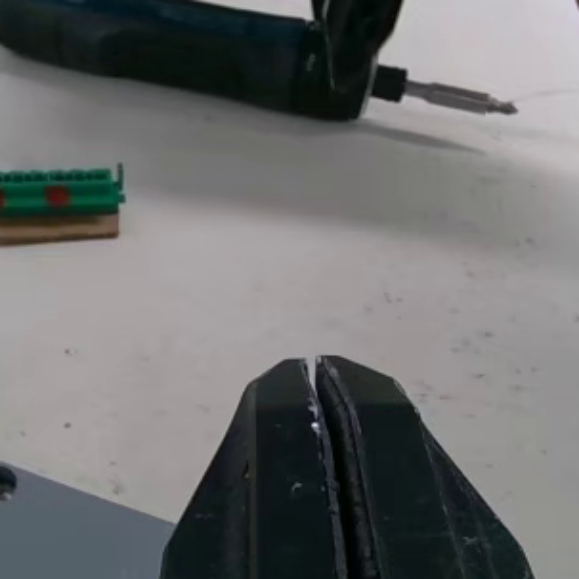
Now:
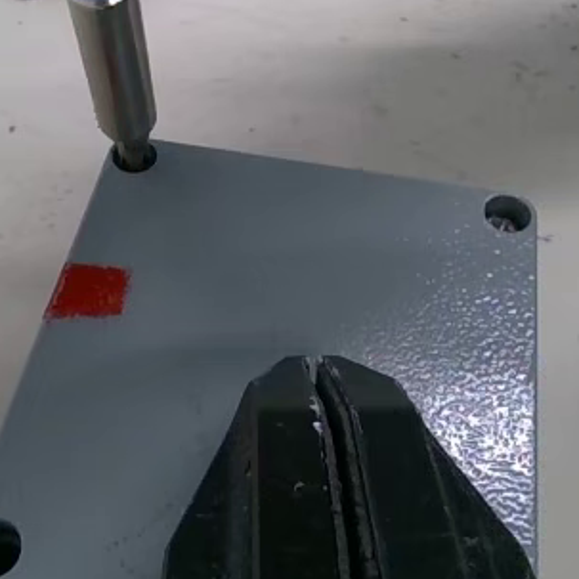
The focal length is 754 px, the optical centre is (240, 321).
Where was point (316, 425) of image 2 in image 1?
on the gripper
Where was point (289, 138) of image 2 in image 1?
[196, 427]
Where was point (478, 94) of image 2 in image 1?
hidden
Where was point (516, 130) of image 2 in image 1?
hidden
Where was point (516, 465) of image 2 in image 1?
out of view
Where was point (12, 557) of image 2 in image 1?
out of view
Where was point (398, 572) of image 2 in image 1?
on the gripper
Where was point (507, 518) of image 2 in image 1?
on the gripper
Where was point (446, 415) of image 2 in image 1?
out of view
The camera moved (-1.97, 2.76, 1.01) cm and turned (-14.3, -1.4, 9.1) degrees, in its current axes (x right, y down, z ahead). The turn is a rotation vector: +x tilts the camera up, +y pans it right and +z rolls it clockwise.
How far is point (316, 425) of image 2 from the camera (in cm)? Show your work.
Same point in image 1: it moves with the camera, so can't triangulate
Depth ≈ 7.9 cm
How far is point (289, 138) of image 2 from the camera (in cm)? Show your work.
Same point in image 1: (196, 427)
Lens distortion: small
With the camera's turn undone = (196, 427) rotated by (14.3, 1.4, -9.1) degrees = (217, 243)
Disparity in y = 243 − 138 = 105 px
Pixels from centre = 243 − 321 = -78 px
Depth = (focal length × move down − pixels from centre × move ahead) / disparity = (754 × 2.76 − (-78) × 1.01) / 105 = (2081.04 − (-78.78)) / 105 = 2159.82 / 105 = 20.6 cm
